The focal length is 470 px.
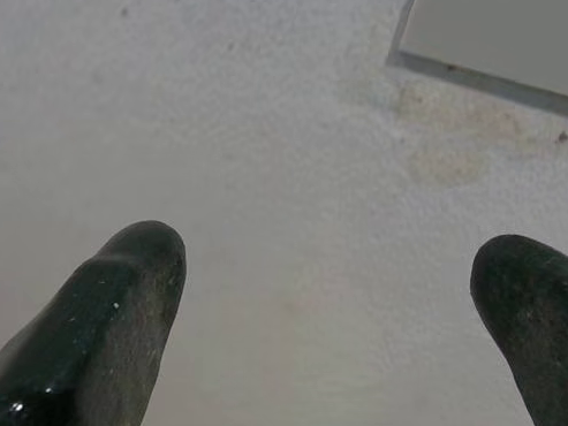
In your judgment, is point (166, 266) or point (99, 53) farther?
point (99, 53)

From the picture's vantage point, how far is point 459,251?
0.807 ft

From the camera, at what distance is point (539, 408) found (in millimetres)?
79

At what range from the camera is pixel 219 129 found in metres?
0.214

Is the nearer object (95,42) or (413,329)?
(95,42)

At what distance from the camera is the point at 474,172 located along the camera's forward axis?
0.223 meters

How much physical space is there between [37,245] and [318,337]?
0.163m

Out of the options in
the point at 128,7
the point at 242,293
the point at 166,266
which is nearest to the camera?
the point at 166,266

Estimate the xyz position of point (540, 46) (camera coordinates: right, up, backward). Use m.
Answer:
(0.108, 0.070, -0.191)

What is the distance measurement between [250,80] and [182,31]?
0.034 metres

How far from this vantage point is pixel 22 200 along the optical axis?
9.18 inches

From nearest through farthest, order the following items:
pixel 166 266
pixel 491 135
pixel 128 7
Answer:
pixel 166 266 → pixel 128 7 → pixel 491 135

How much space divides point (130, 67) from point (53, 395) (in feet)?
0.562

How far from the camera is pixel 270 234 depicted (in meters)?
0.242

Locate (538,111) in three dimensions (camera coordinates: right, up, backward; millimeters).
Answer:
(115, 46, -207)

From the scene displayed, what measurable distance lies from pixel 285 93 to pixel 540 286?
15.0 centimetres

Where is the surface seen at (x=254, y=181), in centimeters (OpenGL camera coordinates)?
(-1.4, 1.5, -22.7)

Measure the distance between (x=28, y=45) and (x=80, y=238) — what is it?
0.096 m

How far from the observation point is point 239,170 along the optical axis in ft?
0.737

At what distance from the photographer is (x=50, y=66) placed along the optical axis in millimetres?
200

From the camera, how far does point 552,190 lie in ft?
0.743

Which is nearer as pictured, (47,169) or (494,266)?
(494,266)

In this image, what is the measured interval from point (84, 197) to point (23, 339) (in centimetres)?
18.3
